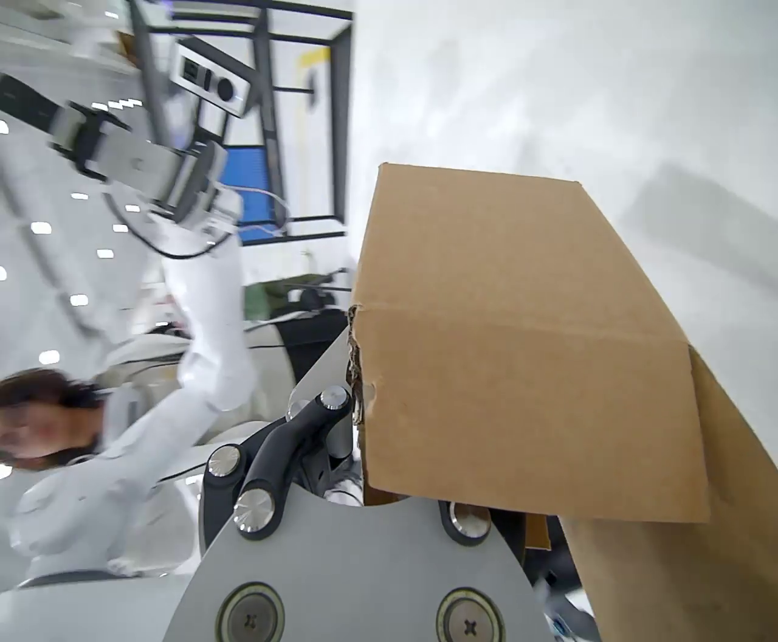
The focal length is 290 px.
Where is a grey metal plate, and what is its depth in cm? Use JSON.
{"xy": [371, 574], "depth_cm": 5.0}
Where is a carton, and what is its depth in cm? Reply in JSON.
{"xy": [523, 368], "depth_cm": 5.8}
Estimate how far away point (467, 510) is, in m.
0.056
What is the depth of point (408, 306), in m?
0.064
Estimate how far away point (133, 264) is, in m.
3.998
